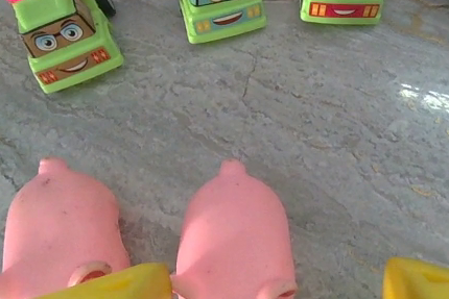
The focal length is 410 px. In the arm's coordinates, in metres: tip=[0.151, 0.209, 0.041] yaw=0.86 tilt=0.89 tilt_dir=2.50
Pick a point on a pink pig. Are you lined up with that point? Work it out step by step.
Pink pig: at (232, 252)
Where the gripper would land if it went straight down: (278, 281)
Gap right in the picture ≈ -0.012 m
Gap up in the picture ≈ 0.007 m
Picture right, in the arm's axes = (cos(yaw), sin(yaw)) = (cos(0.86), sin(0.86)) = (0.652, 0.758)
Picture up, in the arm's axes = (-sin(yaw), cos(yaw)) = (-0.758, 0.652)
Move = gap right × picture right + gap up × picture up = -0.012 × (0.652, 0.758) + 0.007 × (-0.758, 0.652) = (-0.013, -0.005) m
Target = tip + move = (0.151, 0.209) + (-0.013, -0.005) = (0.138, 0.204) m
Distance to move = √((-0.013)² + (-0.005)²) = 0.014 m
Lined up (within 0.02 m)? 0.014 < 0.02, so yes
